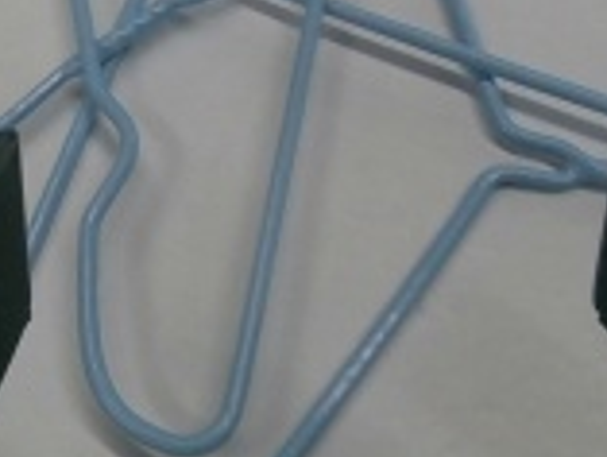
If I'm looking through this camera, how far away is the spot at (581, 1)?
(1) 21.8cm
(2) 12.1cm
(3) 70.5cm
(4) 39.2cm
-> 1
